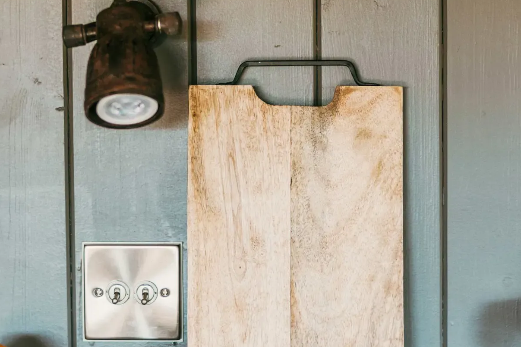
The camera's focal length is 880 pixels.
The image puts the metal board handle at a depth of 79.0 centimetres.
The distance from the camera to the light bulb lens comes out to 72.7 centimetres.
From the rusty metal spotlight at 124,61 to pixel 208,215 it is 16.5 centimetres.
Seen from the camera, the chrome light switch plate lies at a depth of 79.0 centimetres.
